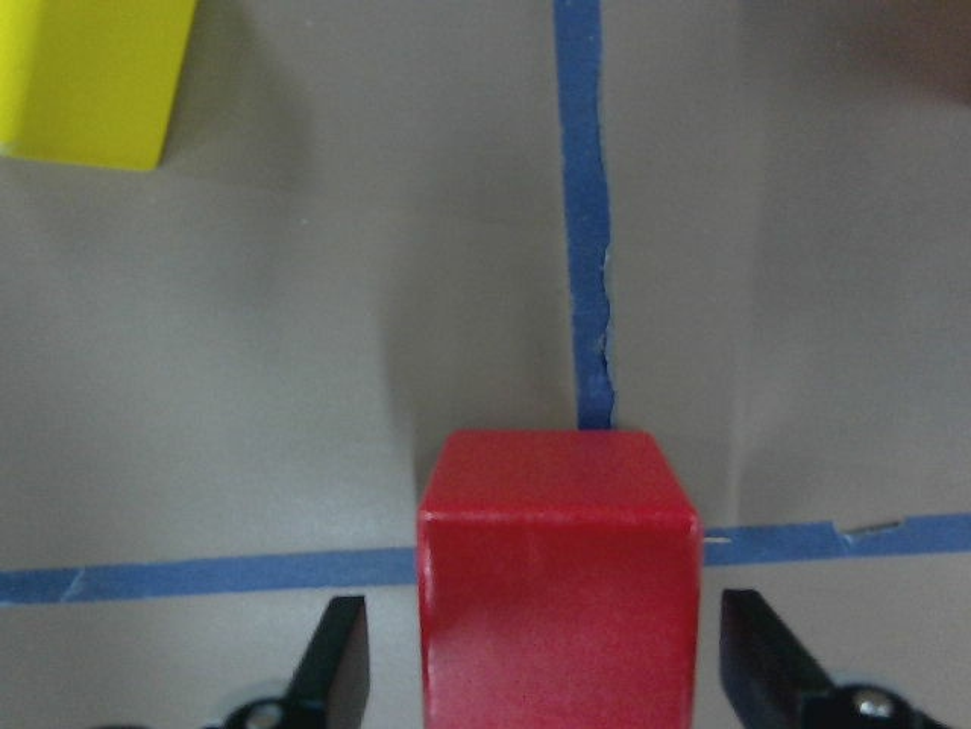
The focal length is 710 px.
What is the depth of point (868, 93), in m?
0.15
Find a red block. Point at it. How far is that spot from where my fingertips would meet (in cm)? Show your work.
Where the fingertips would meet: pixel (540, 618), depth ≈ 16.0 cm
Red block: pixel (562, 538), depth ≈ 12.1 cm
Ahead = object depth − fingertip depth = 12.1 − 16.0 = -3.9 cm
Right of the fingertips ≈ 0.1 cm
Down from the fingertips ≈ -2.8 cm
Straight-line distance = √(ahead² + right² + down²) = √((-3.9)² + 0.1² + (-2.8)²) = 4.8 cm
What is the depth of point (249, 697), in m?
0.19
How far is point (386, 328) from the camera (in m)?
0.17
